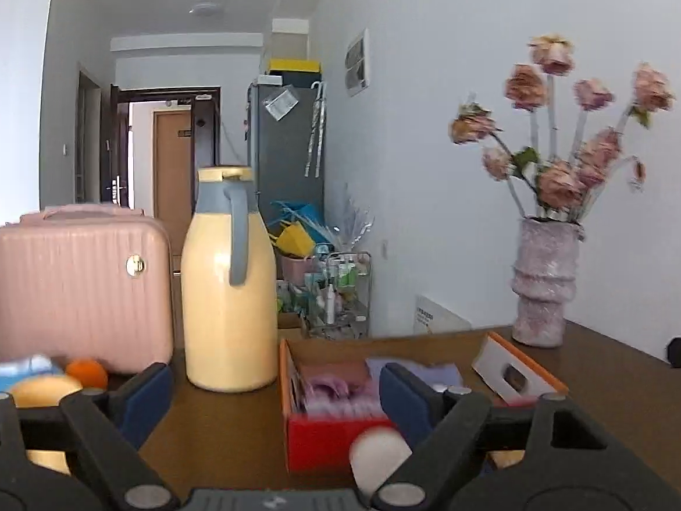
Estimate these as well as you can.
Query: How far away from the viewer does the yellow thermos jug near 229,268 sit? Tell me briefly.
Result: Around 22.3 inches.
Query: Can you estimate how wide the yellow thermos jug near 229,268 actually is? Tell me briefly.
Result: I'd say 5.2 inches.
Query: What's the span of the yellow thermos jug near 229,268 along its longest direction? Tell me briefly.
Result: I'd put the yellow thermos jug near 229,268 at 12.3 inches.
